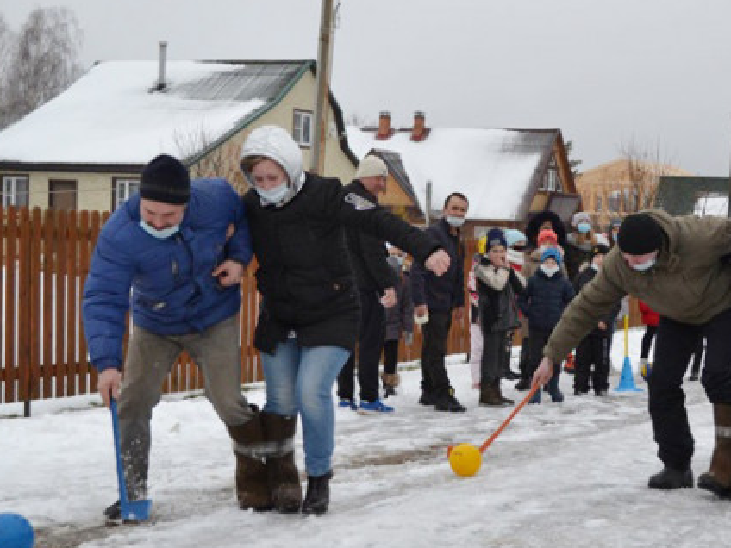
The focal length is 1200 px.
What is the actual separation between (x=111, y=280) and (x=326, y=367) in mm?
1053

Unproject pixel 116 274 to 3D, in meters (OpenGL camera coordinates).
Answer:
(-1.09, 0.00, -5.26)

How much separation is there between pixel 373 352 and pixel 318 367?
4.15 metres

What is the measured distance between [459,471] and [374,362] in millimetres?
3146

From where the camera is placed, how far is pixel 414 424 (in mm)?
8869

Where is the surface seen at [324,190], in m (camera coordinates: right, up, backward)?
(-0.19, 0.38, -5.49)

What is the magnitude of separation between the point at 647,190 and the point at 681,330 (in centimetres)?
3645

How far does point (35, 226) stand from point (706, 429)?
5.26 meters

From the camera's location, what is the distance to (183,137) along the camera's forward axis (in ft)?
111

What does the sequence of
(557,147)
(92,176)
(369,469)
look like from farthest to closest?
(557,147)
(92,176)
(369,469)

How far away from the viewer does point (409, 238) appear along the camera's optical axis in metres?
5.48

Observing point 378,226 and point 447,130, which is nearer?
point 378,226

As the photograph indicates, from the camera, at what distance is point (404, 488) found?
623 centimetres

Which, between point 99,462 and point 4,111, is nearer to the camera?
point 99,462

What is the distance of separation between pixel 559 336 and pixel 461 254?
171 inches

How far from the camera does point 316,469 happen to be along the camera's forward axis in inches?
220

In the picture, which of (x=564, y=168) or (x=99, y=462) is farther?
(x=564, y=168)

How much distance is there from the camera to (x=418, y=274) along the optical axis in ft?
33.4

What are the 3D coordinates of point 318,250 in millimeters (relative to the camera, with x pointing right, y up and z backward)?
(-217, 107, -5485)

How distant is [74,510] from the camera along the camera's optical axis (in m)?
5.67

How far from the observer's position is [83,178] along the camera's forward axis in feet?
115

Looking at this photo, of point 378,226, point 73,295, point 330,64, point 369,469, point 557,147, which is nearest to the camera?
point 378,226

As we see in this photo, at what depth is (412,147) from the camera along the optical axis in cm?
5233
